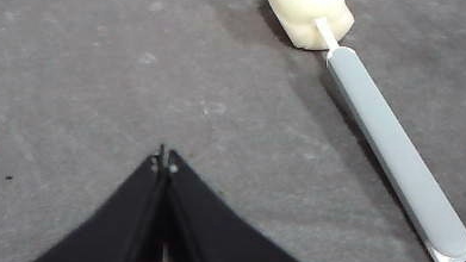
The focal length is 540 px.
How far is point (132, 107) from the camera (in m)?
0.34
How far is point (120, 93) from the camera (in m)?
0.36
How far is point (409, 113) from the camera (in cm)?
34.1
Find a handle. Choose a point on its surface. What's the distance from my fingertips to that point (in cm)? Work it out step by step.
Where the fingertips would meet: pixel (163, 168), depth ~ 13.3 cm
Handle: pixel (447, 239), depth ~ 24.5 cm
Forward = object depth - fingertip depth = 24.5 - 13.3 = 11.2 cm
Right of the fingertips ~ 12.8 cm
Down from the fingertips ~ 5.5 cm
Straight-line distance = sqrt(forward**2 + right**2 + down**2) = sqrt(11.2**2 + 12.8**2 + 5.5**2) = 17.9 cm
